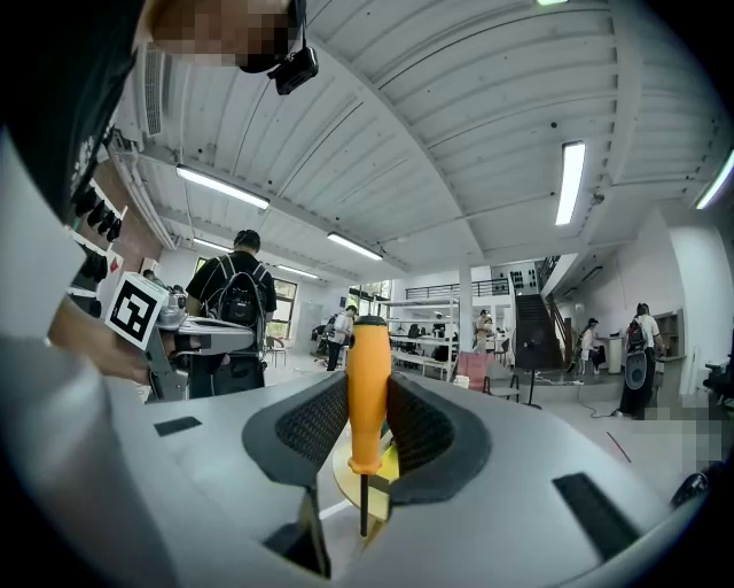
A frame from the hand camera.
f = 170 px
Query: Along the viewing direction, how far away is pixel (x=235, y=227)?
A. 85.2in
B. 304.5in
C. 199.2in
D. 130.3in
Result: D.
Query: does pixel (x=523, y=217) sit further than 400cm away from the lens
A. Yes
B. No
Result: B.
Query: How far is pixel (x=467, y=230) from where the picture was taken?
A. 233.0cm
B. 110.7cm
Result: A.
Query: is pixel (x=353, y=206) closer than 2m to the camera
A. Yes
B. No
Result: B.
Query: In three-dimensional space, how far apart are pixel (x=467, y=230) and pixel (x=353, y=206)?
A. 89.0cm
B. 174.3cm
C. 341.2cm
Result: B.
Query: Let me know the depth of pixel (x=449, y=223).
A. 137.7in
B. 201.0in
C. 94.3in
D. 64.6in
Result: C.
